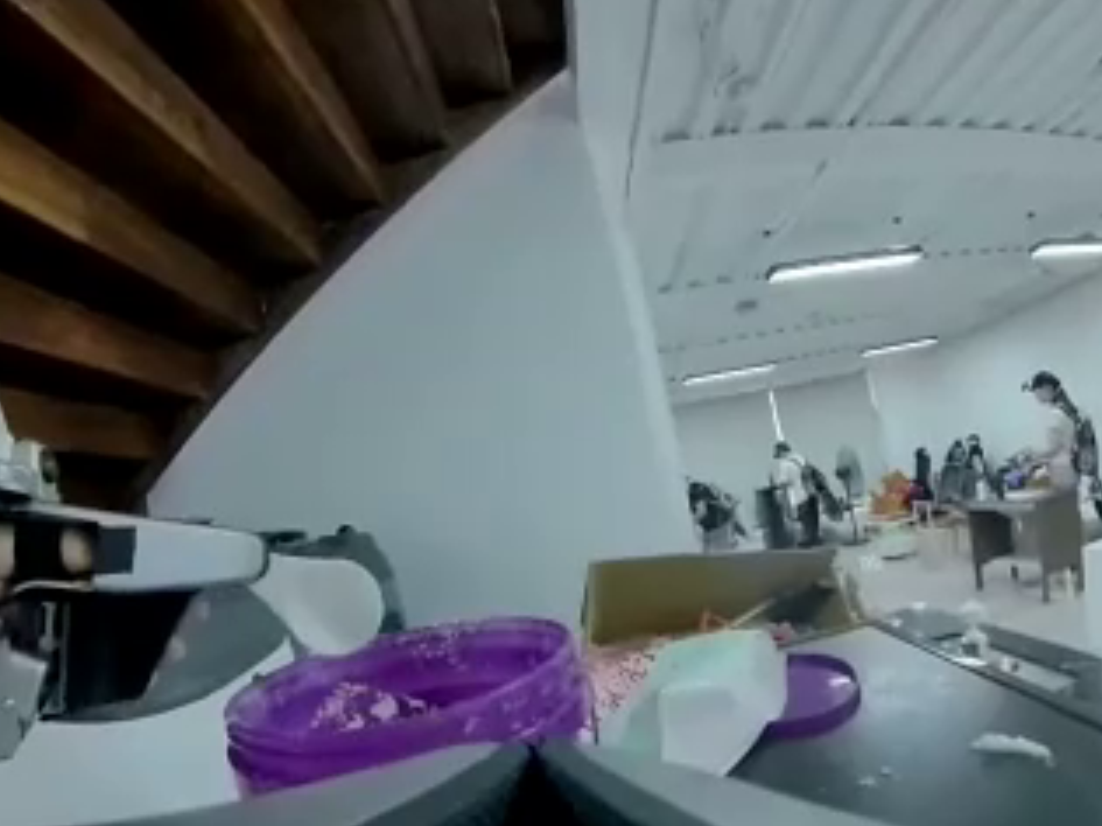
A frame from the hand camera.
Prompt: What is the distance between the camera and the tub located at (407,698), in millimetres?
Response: 289 mm

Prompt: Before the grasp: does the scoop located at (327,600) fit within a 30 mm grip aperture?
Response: No

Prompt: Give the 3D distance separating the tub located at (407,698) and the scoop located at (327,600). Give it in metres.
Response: 0.084 m

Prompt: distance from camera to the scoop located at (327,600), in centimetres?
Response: 24.7 cm

